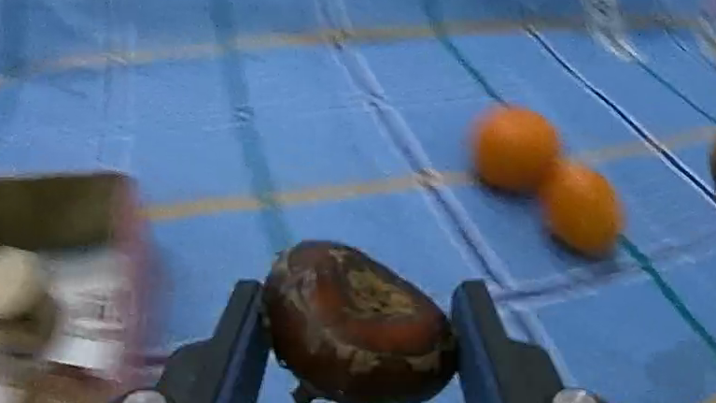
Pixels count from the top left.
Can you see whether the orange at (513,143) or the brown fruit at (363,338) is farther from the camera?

The orange is farther.

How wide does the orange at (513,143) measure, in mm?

Best guess: 43 mm.

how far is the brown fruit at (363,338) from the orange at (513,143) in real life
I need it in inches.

7.3 in or so.

